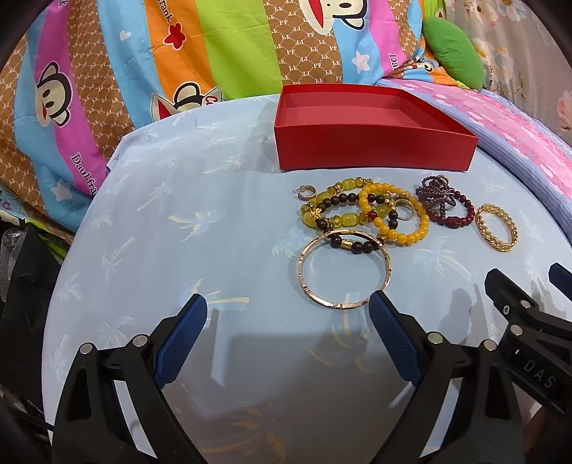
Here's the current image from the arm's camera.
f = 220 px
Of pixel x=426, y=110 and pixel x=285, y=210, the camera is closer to pixel x=285, y=210.
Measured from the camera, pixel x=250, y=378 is 0.100 metres away.
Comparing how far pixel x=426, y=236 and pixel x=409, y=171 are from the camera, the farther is pixel x=409, y=171.
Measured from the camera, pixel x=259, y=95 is 0.407 metres away.
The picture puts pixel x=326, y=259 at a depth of 0.149 metres.
